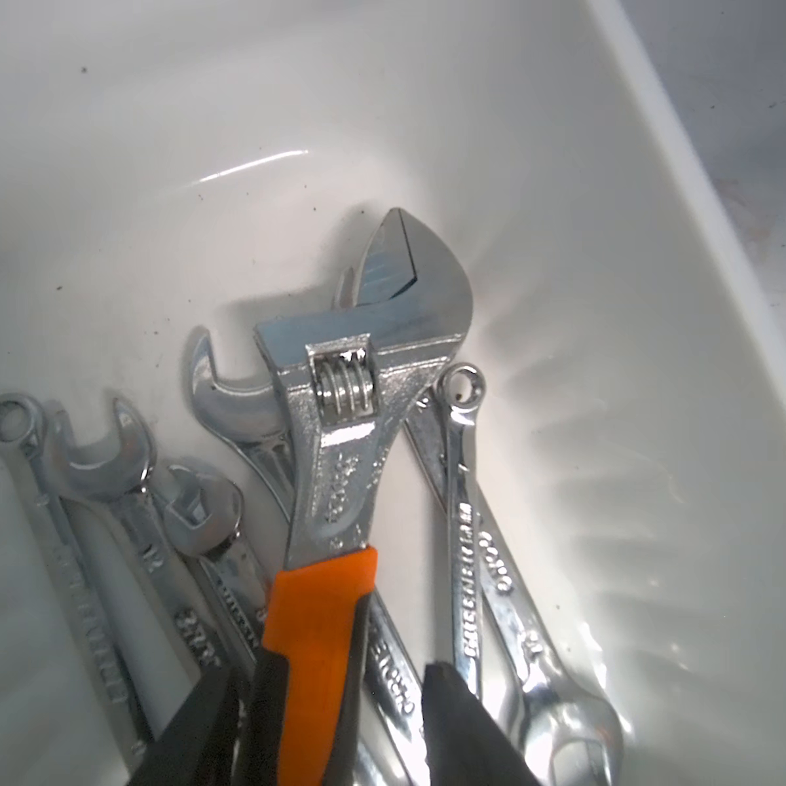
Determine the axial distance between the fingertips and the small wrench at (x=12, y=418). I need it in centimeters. 4.0 cm.
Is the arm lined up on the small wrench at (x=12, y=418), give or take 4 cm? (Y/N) N.
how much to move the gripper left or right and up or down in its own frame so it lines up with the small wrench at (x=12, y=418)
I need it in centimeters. Left 8.2 cm; up 3.7 cm.
